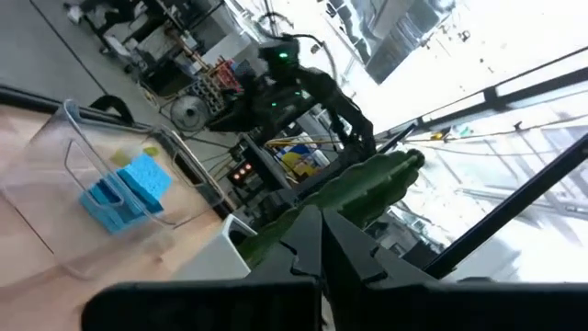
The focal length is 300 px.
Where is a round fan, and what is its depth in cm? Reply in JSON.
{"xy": [188, 111], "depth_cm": 312.3}
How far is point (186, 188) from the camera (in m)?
0.660
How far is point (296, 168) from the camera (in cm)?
131.3
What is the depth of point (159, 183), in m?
0.442
